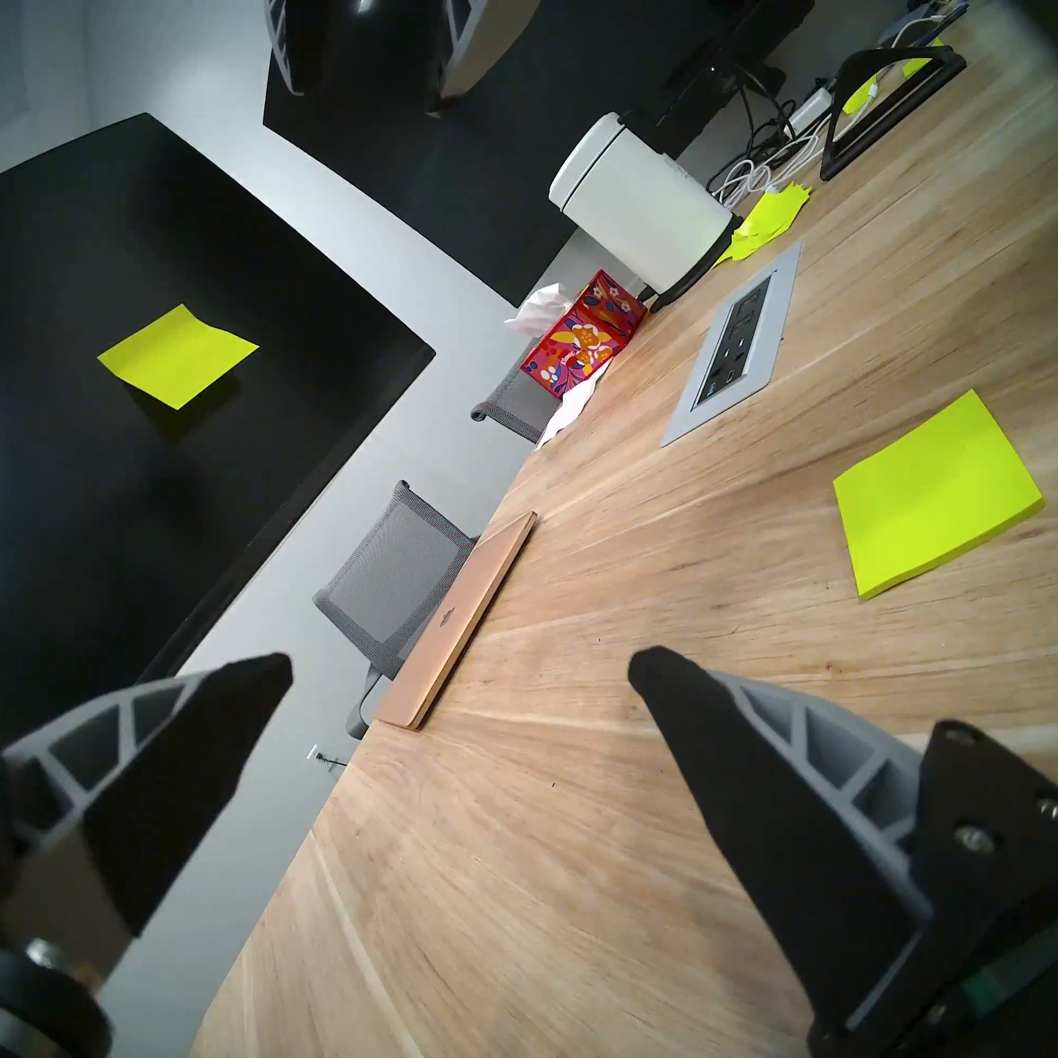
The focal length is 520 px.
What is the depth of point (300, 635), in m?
2.359
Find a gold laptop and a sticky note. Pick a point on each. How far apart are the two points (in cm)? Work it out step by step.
Gold laptop: pixel (449, 630), depth ≈ 63.5 cm
Sticky note: pixel (947, 486), depth ≈ 17.5 cm
Difference in the image plane ≈ 25.1 cm
Depth difference = 63.5 - 17.5 = 46.0 cm
Straight-line distance = √(difference in the image plane² + depth difference²) = √(25.1² + 46.0²) = 52.4 cm
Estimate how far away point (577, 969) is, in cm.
18.6
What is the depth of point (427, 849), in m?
0.359
